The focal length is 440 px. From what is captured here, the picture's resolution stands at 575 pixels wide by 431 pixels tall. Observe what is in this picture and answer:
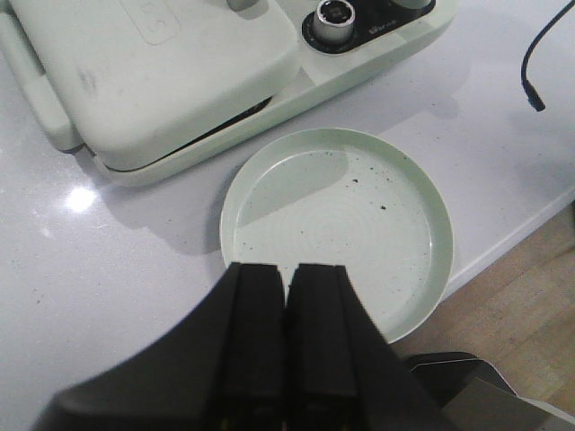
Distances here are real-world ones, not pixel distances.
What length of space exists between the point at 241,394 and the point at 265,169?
1.025 ft

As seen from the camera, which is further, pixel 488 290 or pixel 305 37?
pixel 488 290

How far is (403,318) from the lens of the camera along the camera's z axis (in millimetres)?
336

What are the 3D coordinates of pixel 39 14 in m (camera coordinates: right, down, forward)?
(-0.172, -0.126, 0.309)

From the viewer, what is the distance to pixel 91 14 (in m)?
0.308

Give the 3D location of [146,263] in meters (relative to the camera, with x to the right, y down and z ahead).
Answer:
(-0.110, 0.052, 0.347)

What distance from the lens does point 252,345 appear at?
0.081 m

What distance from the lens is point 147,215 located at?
1.191ft

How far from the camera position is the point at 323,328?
0.281 feet

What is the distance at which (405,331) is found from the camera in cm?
32.3

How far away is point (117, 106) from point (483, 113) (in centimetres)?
33.2

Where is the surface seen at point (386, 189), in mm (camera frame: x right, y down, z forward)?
(85, -7, 383)

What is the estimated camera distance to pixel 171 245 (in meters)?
0.354

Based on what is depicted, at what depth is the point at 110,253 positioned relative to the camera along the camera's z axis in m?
0.348

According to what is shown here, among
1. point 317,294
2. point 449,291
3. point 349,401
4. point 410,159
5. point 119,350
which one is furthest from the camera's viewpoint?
point 410,159

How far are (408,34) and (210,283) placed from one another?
26.7cm

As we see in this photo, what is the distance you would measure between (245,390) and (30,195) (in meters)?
0.357

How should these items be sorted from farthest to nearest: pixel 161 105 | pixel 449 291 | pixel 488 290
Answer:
1. pixel 488 290
2. pixel 449 291
3. pixel 161 105

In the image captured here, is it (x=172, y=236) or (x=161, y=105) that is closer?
(x=161, y=105)

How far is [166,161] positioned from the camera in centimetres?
31.9

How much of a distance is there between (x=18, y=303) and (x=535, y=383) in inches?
44.26

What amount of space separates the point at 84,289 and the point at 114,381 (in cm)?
30.0

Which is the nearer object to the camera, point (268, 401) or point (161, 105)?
point (268, 401)
